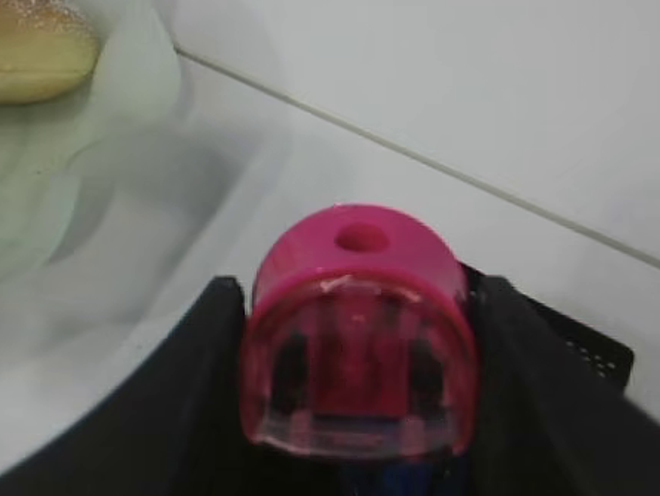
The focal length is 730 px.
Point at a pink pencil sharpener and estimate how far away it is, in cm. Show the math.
Position in the image: (358, 336)
Endpoints: (358, 205), (358, 458)
Span in the image = 458 − 205 = 253 px
Actual span ≈ 3.9 cm
Depth = focal length × actual span / span in the image = 730 × 3.9 / 253 = 11.3 cm
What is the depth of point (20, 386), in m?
0.24
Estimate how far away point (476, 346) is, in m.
0.10
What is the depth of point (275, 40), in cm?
34.6
